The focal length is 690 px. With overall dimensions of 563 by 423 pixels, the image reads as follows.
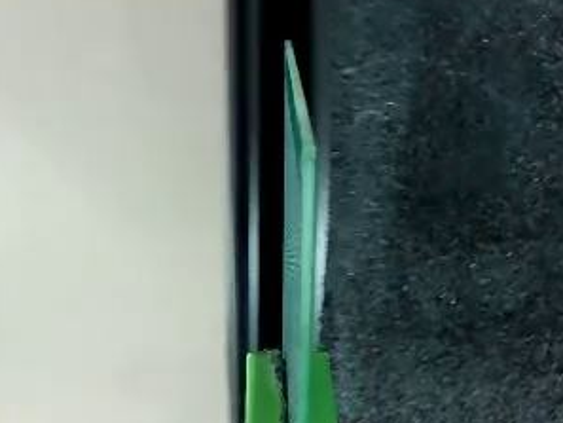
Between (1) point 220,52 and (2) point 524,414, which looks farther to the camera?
(1) point 220,52

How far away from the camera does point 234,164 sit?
199 millimetres

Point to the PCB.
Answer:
(302, 213)

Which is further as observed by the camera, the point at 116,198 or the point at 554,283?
the point at 116,198

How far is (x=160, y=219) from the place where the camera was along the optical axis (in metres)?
0.259

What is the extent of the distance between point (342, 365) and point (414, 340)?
0.028m

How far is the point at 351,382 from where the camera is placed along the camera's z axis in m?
0.222

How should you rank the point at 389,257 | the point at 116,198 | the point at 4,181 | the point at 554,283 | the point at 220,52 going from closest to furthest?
the point at 554,283, the point at 389,257, the point at 220,52, the point at 116,198, the point at 4,181

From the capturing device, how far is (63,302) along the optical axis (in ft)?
0.991

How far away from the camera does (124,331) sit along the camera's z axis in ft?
0.940

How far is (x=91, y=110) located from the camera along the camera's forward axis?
0.262m

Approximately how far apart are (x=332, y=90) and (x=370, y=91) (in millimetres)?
12

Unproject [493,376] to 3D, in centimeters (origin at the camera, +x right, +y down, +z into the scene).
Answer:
(6.4, 5.0, 19.6)

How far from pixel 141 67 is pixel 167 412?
0.147 m

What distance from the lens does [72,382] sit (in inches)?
12.38

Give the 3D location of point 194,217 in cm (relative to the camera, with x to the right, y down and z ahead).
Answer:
(-3.2, 0.2, 25.1)

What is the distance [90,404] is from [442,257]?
19.9 cm

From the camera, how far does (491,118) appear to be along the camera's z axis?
0.178 metres
